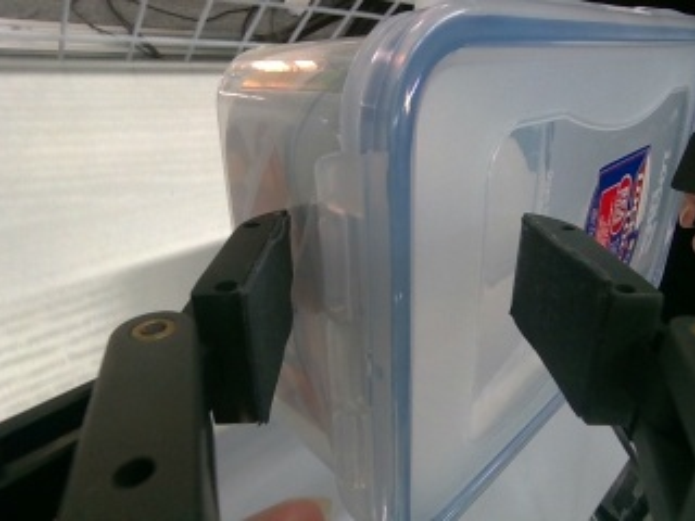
The point at (51, 322) to the point at (14, 233), how far?
Options: 6.6 centimeters | 4.0 centimeters | 10.9 centimeters | 2.4 centimeters
Answer: 6.6 centimeters
Given the point at (70, 302) and the point at (652, 318), return the one farther from the camera.
Options: the point at (652, 318) | the point at (70, 302)
Answer: the point at (70, 302)
What's the depth to the point at (596, 467)?
Options: 288.0 centimeters | 167.1 centimeters | 97.0 centimeters | 56.3 centimeters
Answer: 56.3 centimeters
I want to know how far the point at (596, 467) is from the point at (633, 331).
Options: 60.7 centimeters | 105.6 centimeters
Answer: 60.7 centimeters
20 centimeters — is the point at (51, 322) closer than that to the camera?
Options: Yes | No
Answer: No
Check whether the point at (633, 331) lies at a greater depth than the point at (14, 233).
Options: No | Yes
Answer: No
Is the separation between the point at (168, 443) and the camera under 7 centimeters?
Options: No | Yes
Answer: Yes
